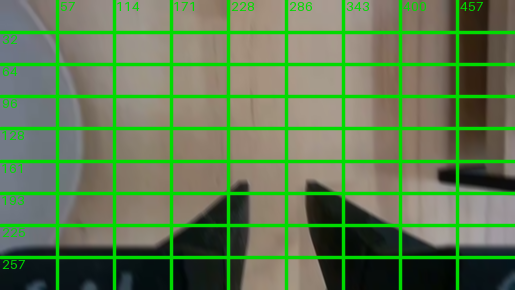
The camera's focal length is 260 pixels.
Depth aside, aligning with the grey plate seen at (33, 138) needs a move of 12 cm to the left and 2 cm up.
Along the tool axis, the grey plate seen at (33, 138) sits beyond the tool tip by 2 cm.
